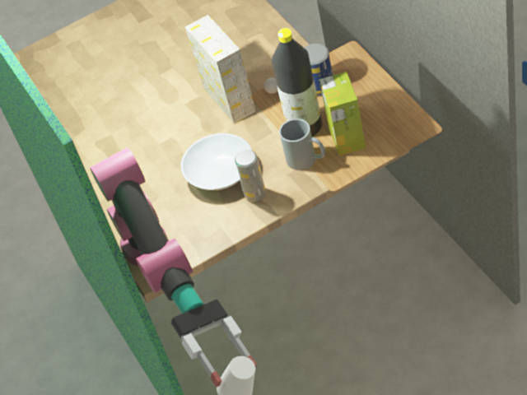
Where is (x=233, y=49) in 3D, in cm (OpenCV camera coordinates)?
(-7.2, -35.2, 290.3)

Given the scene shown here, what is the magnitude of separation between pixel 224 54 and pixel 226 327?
724mm

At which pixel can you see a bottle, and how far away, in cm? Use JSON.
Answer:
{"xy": [296, 81], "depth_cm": 283.2}

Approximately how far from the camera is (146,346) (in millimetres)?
3105

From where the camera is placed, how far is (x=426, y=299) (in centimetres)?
373.0

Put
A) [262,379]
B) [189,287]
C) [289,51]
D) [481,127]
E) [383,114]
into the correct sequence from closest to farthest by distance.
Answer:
[189,287] < [289,51] < [383,114] < [481,127] < [262,379]

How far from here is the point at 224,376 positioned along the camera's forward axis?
242.9 centimetres

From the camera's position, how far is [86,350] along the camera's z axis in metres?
3.830

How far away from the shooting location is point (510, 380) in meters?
3.503

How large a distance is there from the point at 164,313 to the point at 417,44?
1209 millimetres

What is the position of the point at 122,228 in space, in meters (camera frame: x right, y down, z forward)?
(-0.314, 0.069, 2.711)

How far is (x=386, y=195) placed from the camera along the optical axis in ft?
13.183

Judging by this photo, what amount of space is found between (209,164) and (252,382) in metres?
0.717

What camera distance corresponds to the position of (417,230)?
3.904 metres

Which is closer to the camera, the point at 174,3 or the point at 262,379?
the point at 174,3

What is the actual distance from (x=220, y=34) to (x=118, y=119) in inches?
15.00

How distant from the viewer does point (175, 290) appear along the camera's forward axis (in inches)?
99.28

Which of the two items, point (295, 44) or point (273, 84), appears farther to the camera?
point (273, 84)

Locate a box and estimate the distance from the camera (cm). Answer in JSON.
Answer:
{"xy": [221, 68], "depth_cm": 291.1}
